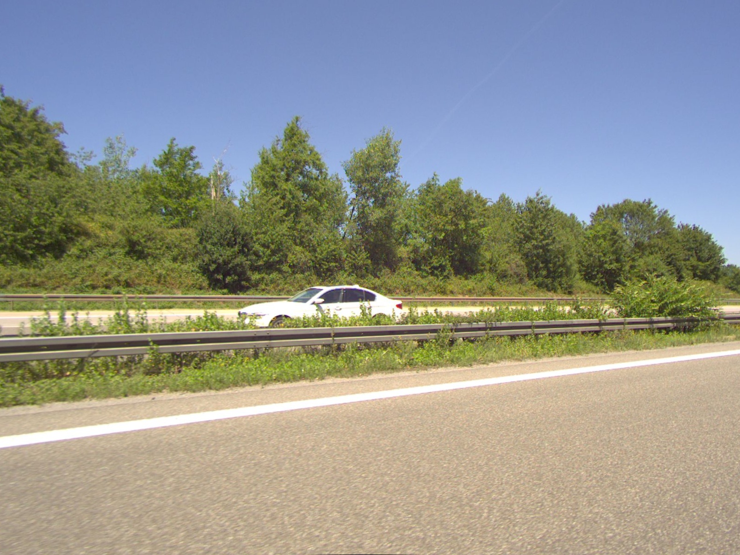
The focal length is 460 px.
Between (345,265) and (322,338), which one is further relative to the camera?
(345,265)

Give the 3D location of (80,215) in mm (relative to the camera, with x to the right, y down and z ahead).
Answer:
(-16920, -3466, 26565)

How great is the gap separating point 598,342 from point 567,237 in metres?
38.4

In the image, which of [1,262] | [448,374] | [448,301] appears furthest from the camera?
[1,262]

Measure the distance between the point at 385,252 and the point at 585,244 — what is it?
84.3ft

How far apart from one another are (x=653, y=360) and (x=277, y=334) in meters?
7.38

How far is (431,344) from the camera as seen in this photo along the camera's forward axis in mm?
9176

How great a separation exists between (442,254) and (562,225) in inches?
916

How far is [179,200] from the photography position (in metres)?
34.0

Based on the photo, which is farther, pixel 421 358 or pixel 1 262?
pixel 1 262

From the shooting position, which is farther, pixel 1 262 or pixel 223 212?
pixel 223 212

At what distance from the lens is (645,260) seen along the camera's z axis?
180ft

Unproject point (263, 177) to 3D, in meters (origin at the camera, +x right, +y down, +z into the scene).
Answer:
(-7.79, -7.06, 33.44)

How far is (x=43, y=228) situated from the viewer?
25.6m

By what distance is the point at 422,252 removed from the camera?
39.9 metres

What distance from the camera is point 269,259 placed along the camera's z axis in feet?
105

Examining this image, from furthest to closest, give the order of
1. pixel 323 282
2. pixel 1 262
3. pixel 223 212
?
pixel 323 282 > pixel 223 212 > pixel 1 262

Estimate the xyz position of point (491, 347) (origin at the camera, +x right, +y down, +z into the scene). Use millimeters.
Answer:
(2598, 1435, 9750)

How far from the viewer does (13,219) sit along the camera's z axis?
25.2 meters

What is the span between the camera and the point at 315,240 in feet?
110

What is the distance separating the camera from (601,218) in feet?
173

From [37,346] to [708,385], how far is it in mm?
9722

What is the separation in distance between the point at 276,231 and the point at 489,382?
1031 inches
